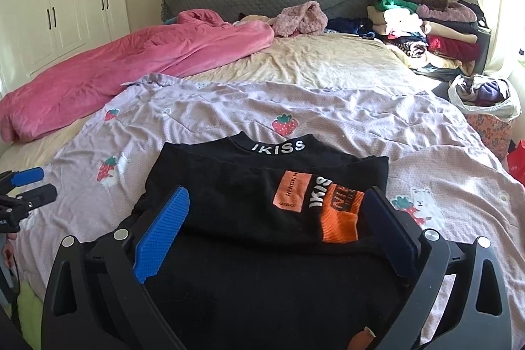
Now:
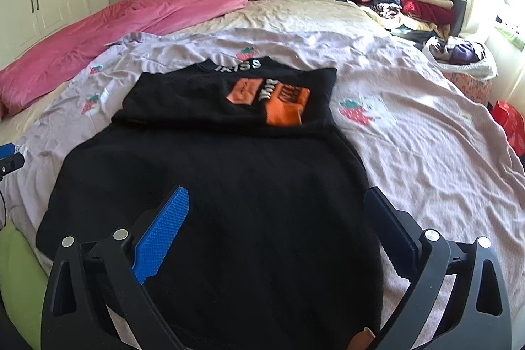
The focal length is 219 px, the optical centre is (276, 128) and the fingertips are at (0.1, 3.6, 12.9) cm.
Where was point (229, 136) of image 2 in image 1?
[279, 254]
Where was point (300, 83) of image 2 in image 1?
[352, 180]
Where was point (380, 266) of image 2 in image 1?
out of view
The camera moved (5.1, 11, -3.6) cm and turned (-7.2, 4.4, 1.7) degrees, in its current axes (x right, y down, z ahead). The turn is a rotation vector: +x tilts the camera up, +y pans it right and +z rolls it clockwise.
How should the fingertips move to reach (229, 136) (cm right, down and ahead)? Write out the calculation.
Same point in image 1: (279, 254)
Lens distortion: too large to triangulate
Depth ≈ 28.3 cm
Right of the camera = (x - centre x) * depth / focal length = (229 - 276) * 28.3 / 219 = -6.1 cm
Down from the camera = (y - centre y) * depth / focal length = (136 - 128) * 28.3 / 219 = 1.0 cm
Offset = (right, down, depth) - fingertips = (-6.1, 1.0, 28.3) - (0.1, 3.6, 12.9) = (-6.2, -2.6, 15.4) cm
Would the fingertips close on that exact spot? no
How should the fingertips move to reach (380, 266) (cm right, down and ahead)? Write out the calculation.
Same point in image 1: out of view, so can't triangulate
Depth ≈ 14.1 cm
Right of the camera ≈ 8.7 cm
Down from the camera ≈ 11.6 cm
Offset = (right, down, depth) - fingertips = (8.7, 11.6, 14.1) - (0.1, 3.6, 12.9) = (8.6, 8.0, 1.2) cm
Would the fingertips close on that exact spot? no
